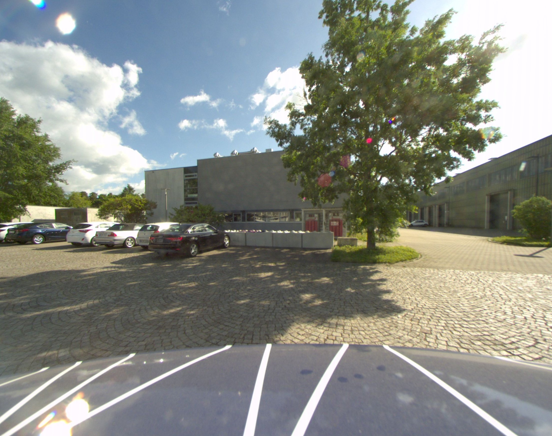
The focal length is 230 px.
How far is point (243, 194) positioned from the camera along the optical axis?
25.1m

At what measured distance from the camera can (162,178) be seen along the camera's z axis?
93.0ft

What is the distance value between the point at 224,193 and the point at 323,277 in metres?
21.1

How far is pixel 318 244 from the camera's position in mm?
11855

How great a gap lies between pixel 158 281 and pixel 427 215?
6907cm

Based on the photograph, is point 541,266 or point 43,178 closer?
point 541,266

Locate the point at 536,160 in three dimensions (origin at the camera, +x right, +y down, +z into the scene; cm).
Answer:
(2944, -648, 2715)

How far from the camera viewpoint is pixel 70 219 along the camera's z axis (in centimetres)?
4058

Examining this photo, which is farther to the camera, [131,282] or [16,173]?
[16,173]

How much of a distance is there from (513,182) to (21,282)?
4524 centimetres

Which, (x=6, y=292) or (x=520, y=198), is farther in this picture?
(x=520, y=198)

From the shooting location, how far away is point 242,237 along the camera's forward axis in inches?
517

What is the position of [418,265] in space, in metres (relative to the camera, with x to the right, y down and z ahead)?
(4.97, 1.68, 8.05)

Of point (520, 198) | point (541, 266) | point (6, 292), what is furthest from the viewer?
point (520, 198)

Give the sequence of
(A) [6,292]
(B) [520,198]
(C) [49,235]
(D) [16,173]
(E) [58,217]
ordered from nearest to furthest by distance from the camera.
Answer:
(A) [6,292]
(C) [49,235]
(D) [16,173]
(B) [520,198]
(E) [58,217]

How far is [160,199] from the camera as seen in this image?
28.4m

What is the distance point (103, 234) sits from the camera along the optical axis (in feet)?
38.2

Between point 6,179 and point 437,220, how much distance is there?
228ft

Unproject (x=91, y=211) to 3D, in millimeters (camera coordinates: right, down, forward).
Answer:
(-33145, -1121, 39771)

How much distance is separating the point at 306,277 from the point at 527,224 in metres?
17.7

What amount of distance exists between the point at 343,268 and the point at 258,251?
5.20 m

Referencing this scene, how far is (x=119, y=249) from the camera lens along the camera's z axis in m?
12.7

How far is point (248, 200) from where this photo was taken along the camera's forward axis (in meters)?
24.9
